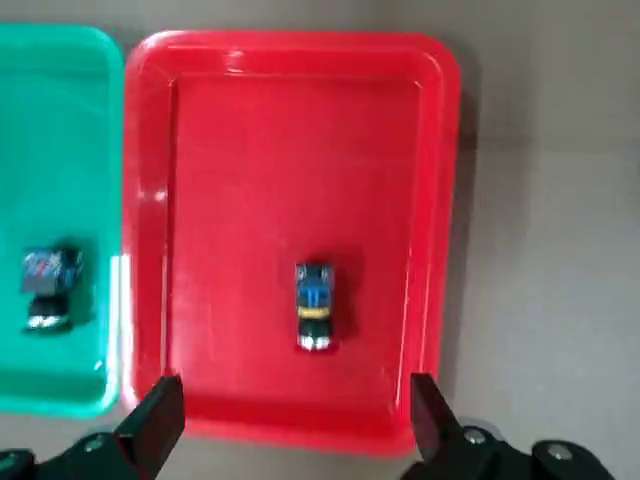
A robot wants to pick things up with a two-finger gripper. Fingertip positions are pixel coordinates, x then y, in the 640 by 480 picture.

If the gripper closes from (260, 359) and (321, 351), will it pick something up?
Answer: No

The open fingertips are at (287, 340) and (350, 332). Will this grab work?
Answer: Yes

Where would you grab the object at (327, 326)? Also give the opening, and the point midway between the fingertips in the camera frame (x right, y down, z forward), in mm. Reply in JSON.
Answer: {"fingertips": [[288, 301], [345, 301]], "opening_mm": 48, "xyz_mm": [-4, 50, 329]}

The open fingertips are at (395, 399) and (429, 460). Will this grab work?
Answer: No

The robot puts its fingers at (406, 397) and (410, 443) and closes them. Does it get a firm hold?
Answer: No

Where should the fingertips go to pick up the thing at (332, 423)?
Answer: [[288, 383], [306, 458]]

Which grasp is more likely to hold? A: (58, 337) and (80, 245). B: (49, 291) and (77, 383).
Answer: A

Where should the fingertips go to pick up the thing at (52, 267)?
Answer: [[50, 240], [67, 337]]

